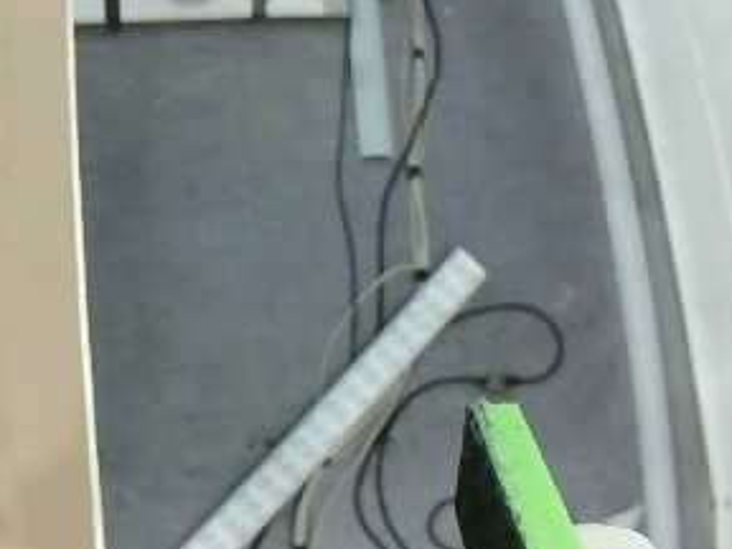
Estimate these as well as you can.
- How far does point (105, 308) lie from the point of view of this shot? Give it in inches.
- roughly 49.8 in
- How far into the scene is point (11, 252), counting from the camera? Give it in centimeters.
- roughly 37.6 cm
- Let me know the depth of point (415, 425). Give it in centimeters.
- roughly 136.8 cm
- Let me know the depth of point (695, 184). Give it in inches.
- roughly 57.0 in
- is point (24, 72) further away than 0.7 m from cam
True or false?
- false
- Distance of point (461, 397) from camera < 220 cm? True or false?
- true
